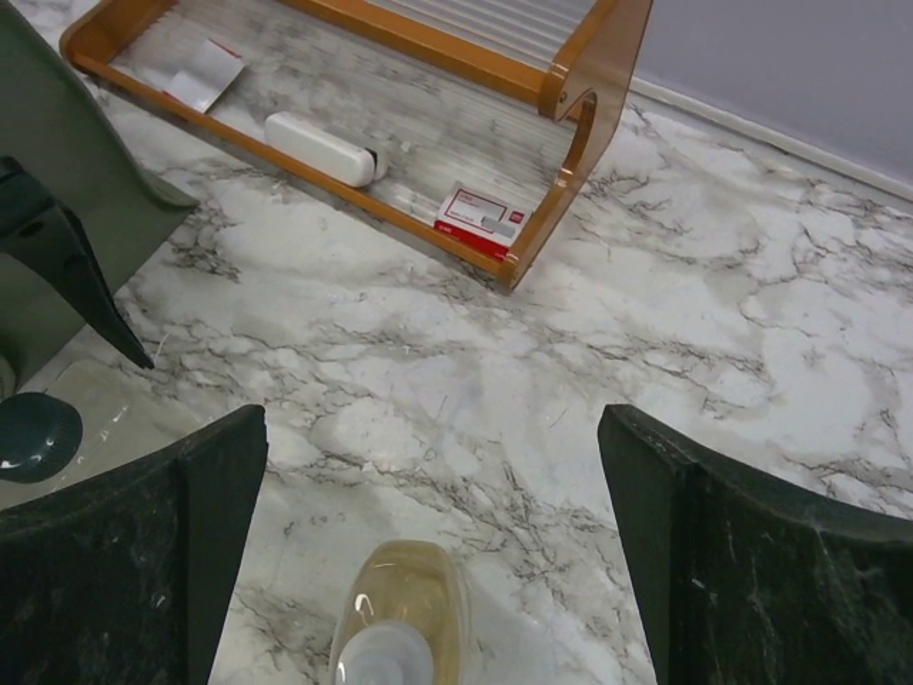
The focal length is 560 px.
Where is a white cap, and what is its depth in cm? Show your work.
Pixel: (385, 655)
Endpoints: (341, 652), (431, 652)
Apparent size = 431 − 341 = 90 px
Physical size ≈ 3.0 cm
Distance = focal length × physical size / apparent size = 560 × 3.0 / 90 = 18.7 cm
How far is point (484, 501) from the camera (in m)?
0.376
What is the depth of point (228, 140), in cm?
49.1
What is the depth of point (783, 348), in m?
0.408
